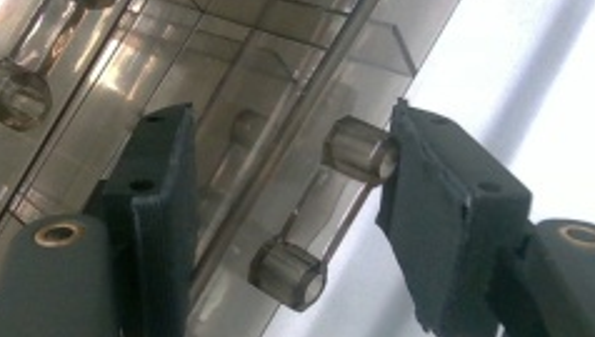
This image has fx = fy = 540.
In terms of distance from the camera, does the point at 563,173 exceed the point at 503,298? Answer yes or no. Yes
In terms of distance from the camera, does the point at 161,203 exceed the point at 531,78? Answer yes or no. No
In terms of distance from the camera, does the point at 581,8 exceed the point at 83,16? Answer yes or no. Yes
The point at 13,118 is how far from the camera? 9.0cm
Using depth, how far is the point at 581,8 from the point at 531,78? 2.3cm
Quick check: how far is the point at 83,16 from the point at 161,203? 4.4cm
